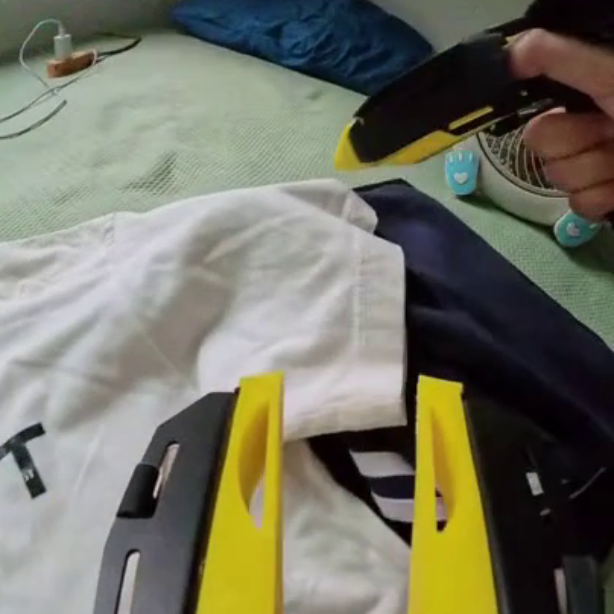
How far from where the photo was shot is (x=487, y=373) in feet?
0.75

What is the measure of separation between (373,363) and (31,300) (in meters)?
0.27

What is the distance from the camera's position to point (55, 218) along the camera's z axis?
1.355 feet

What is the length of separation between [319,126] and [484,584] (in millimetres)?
717

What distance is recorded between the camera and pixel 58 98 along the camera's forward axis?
0.69 metres

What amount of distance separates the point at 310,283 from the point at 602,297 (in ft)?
1.51

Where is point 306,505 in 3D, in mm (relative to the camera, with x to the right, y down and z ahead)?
(-2, 110, 223)

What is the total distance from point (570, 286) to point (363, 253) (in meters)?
0.38

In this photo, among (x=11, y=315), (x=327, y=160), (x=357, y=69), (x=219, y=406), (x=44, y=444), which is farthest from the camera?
(x=357, y=69)

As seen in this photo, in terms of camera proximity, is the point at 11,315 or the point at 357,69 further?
the point at 357,69

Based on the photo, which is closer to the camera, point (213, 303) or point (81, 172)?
point (213, 303)

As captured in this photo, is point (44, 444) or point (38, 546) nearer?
point (38, 546)

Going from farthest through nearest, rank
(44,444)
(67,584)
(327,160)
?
(327,160) → (44,444) → (67,584)

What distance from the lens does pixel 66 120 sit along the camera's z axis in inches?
24.13

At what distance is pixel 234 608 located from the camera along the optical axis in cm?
5.9

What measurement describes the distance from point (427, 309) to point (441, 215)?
17.3 centimetres

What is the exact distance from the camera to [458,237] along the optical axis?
14.07 inches

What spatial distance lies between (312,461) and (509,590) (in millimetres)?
177

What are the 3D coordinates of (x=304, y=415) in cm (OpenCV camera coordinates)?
(-0.2, 5.5, 21.3)

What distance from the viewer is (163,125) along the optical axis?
24.11 inches

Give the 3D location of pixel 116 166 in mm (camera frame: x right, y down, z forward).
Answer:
(-236, -182, 505)

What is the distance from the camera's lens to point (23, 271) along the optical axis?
1.108 ft

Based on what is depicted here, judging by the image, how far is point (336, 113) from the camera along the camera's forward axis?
0.76m
